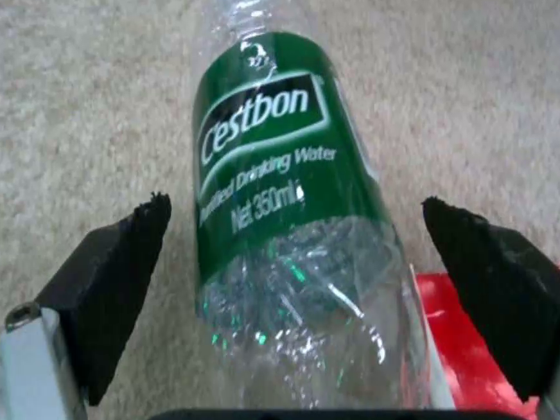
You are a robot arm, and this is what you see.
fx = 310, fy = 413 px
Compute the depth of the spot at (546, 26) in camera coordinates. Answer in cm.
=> About 21.1cm
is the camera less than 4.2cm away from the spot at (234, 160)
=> No
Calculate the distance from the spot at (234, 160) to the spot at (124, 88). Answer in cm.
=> About 9.7cm
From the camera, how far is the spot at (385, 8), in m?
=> About 0.201m
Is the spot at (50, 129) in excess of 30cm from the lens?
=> No
